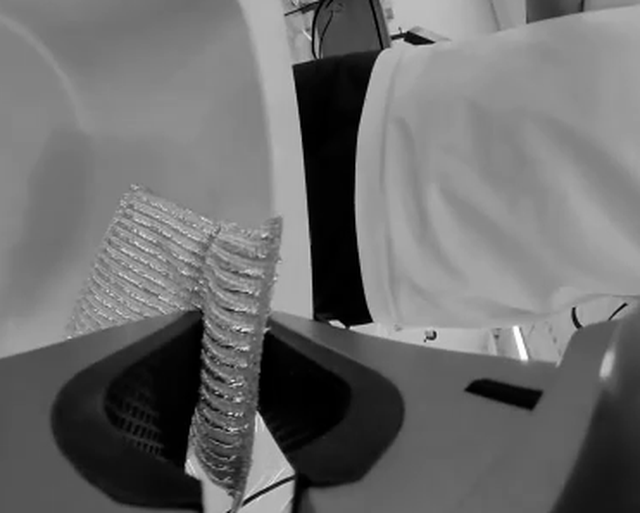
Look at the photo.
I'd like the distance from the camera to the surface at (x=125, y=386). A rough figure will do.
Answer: 56 mm
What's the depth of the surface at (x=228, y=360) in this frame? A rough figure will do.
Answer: 87 mm
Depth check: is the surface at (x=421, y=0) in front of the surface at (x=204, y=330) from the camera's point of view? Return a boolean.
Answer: False
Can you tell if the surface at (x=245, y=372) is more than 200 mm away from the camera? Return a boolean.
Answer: False
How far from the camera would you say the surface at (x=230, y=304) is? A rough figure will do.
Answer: 85 mm
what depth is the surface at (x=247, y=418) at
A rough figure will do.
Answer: 95 mm
